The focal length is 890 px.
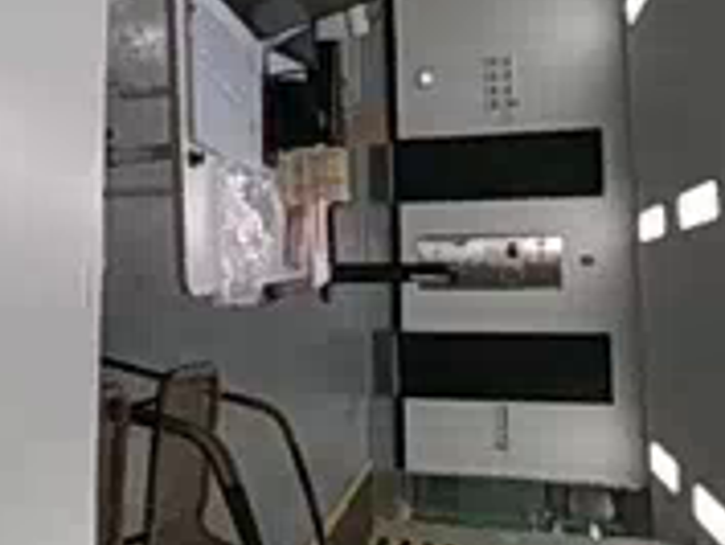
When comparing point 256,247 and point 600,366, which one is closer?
point 256,247

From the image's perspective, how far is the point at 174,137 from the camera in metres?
1.157

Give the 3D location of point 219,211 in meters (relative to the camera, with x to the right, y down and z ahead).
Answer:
(-0.211, -0.090, 1.287)

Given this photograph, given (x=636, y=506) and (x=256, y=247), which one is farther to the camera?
(x=636, y=506)

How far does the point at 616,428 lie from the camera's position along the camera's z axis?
9.253 metres

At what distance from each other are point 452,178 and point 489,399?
2218mm

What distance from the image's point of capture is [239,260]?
1.393 metres

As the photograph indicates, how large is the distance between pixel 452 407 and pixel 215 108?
827.0 centimetres

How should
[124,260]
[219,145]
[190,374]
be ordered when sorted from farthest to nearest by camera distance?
[124,260], [190,374], [219,145]

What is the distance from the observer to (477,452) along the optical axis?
366.82 inches

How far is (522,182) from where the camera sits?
29.595 feet

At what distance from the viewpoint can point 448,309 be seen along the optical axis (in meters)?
9.281

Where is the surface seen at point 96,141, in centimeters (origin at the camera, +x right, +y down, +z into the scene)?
(-20.0, -9.9, 64.5)

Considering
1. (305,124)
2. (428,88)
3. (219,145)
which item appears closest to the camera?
(219,145)

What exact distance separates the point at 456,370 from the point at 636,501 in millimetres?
2022

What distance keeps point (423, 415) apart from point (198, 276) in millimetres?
8315

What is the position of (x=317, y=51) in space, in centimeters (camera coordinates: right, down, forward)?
(-8.5, -40.8, 163.3)

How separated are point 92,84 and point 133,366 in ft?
5.678

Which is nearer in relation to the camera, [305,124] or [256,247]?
[256,247]

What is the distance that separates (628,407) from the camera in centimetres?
922.8

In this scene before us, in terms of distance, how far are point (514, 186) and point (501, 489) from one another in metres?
2.993

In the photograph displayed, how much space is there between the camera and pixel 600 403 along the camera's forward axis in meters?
9.237

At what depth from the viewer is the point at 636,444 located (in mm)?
9247
